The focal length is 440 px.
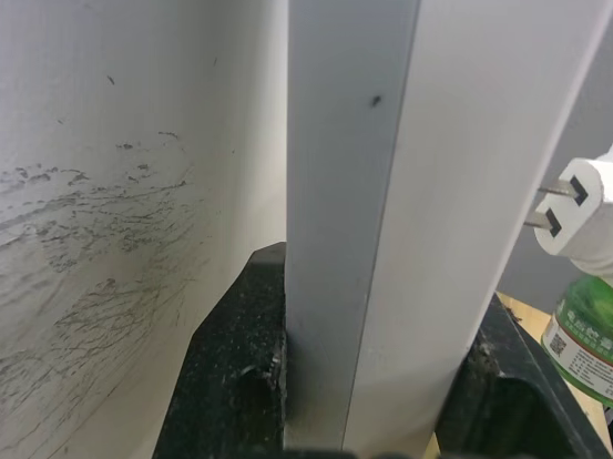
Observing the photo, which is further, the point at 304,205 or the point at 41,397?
the point at 41,397

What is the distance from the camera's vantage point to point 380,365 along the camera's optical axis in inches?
2.41

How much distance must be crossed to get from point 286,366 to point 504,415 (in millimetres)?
32

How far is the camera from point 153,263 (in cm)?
10.0

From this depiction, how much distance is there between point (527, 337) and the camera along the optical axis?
0.215 ft

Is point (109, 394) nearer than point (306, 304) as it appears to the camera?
No

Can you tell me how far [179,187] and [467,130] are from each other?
6.9 centimetres

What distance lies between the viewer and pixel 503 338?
0.064 meters

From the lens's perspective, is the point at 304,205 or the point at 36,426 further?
the point at 36,426

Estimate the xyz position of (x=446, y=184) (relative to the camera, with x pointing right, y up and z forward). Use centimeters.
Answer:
(1.6, 0.5, 5.1)

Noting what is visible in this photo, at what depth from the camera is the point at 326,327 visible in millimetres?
61

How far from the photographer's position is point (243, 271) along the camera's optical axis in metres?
0.081

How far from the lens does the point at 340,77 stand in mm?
49

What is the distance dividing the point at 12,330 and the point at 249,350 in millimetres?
42

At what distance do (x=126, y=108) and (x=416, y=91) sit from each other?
0.055 metres

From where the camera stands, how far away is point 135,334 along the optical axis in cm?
10.1

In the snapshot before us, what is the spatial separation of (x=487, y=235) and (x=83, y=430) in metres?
0.087

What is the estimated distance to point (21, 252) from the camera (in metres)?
0.070

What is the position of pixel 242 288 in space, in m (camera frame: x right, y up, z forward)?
(-0.011, -0.010, 0.075)

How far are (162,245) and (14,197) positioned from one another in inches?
1.49

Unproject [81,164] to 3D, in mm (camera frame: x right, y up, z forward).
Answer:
(-38, 11, 74)
